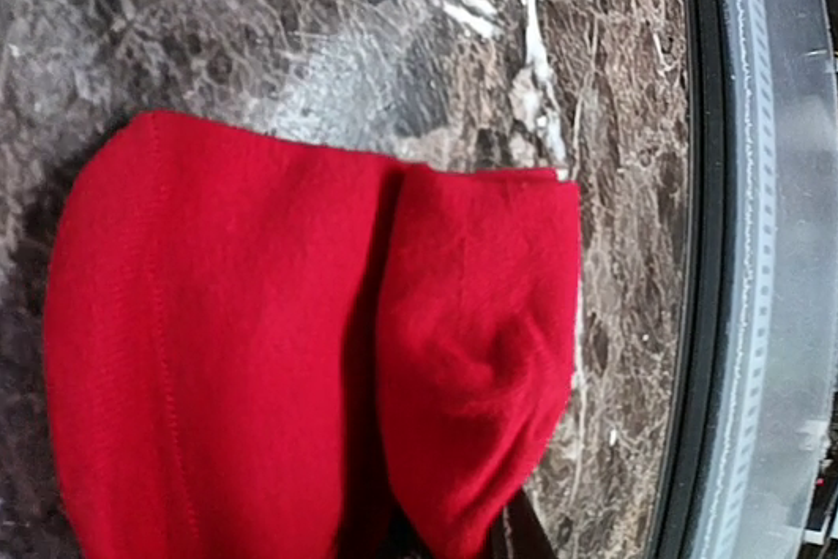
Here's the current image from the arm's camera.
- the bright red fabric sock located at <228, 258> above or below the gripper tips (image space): above
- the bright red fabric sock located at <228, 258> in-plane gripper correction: left: 3.1 cm, up: 5.1 cm
